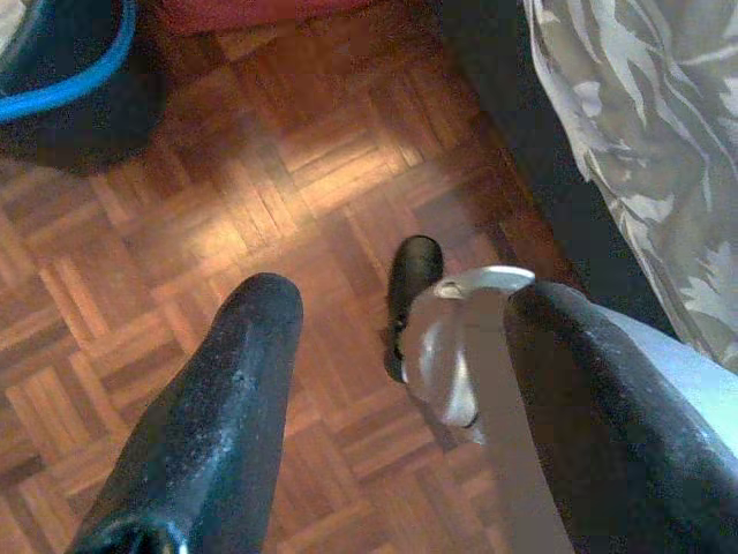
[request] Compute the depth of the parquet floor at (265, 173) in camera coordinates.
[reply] Approximately 63.0 centimeters.
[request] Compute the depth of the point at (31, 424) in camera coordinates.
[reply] Approximately 64.0 centimeters.
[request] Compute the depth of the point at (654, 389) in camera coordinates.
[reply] Approximately 6.4 centimeters.
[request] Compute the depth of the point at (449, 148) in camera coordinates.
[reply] Approximately 63.3 centimeters.
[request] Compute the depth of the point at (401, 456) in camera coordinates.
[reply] Approximately 65.6 centimeters.
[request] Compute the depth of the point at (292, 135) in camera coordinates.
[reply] Approximately 62.9 centimeters.
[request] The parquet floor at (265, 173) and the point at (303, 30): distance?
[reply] Somewhere around 19.9 centimeters.
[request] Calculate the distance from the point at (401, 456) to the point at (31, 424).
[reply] I get 51.6 centimeters.
